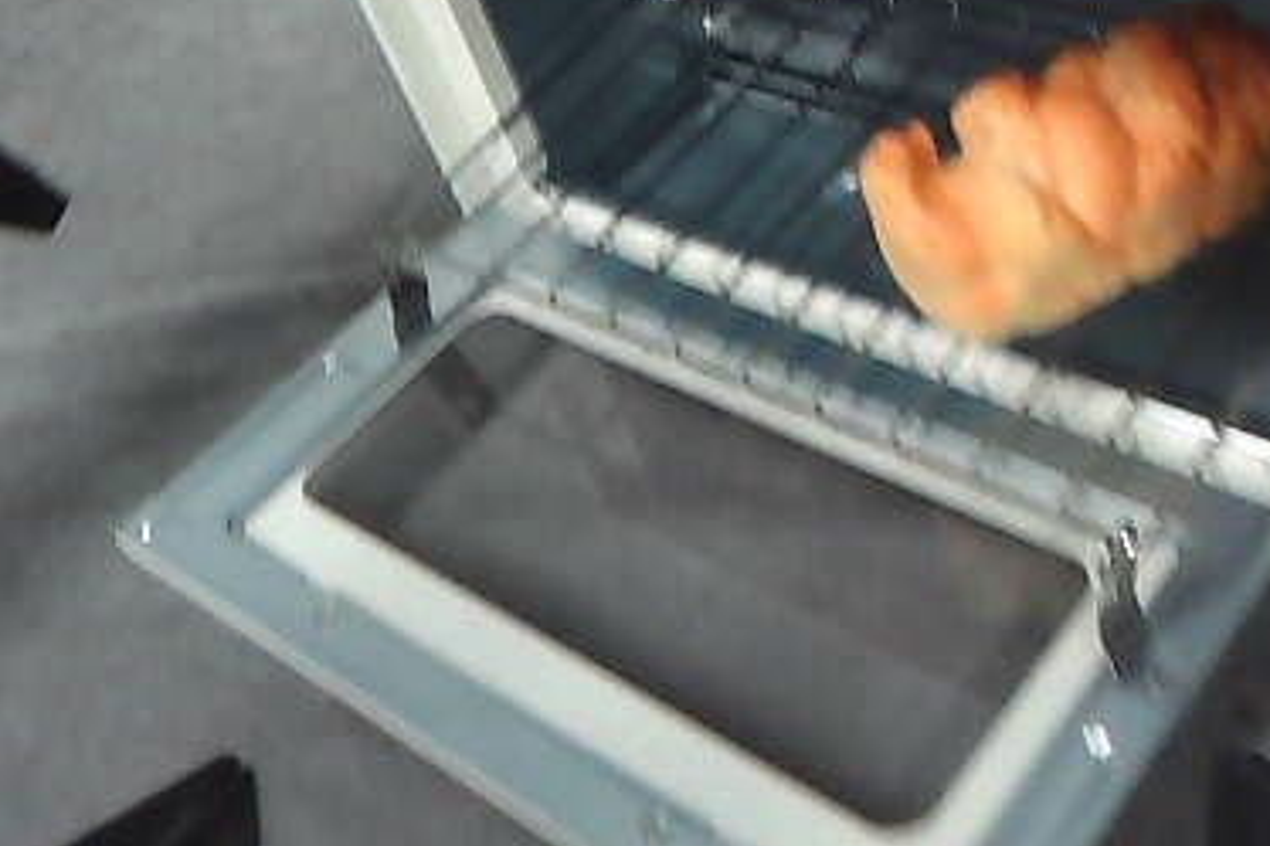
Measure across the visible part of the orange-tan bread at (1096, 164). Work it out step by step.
Real size ≈ 5.5 cm
Opposite edges: (1047, 71), (1154, 276)
Apparent size = √((1154 - 1047)² + (276 - 71)²) = 231 px
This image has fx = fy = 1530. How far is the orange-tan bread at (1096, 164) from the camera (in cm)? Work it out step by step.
Distance = focal length · real size / apparent size = 1530 · 5.5 / 231 = 36.4 cm
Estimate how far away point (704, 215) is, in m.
0.500
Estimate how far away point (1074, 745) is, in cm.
35.6
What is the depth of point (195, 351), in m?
0.572
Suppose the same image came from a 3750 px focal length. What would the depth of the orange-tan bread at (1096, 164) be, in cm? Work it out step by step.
Distance = focal length · real size / apparent size = 3750 · 5.5 / 231 = 89.3 cm
